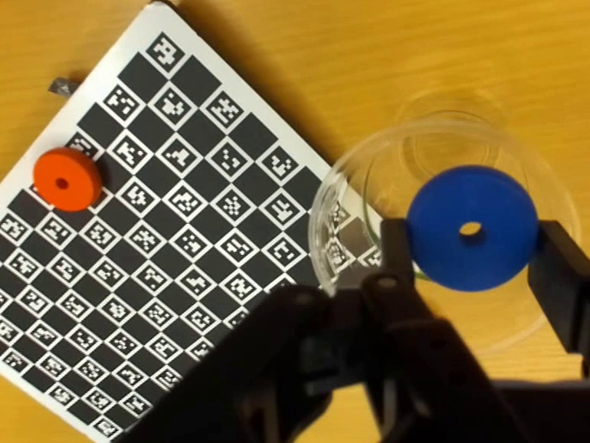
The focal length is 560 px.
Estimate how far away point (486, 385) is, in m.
0.087
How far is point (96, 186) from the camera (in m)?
0.315
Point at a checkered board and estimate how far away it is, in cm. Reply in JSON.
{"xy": [90, 297], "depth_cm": 36.2}
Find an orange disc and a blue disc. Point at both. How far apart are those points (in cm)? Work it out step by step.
Orange disc: pixel (66, 173), depth ≈ 31.1 cm
Blue disc: pixel (471, 261), depth ≈ 16.6 cm
Difference in the image plane ≈ 20.0 cm
Depth difference = 31.1 − 16.6 = 14.5 cm
Distance = √(difference in the image plane² + depth difference²) = √(20.0² + 14.5²) = 24.7 cm
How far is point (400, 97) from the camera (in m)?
0.294
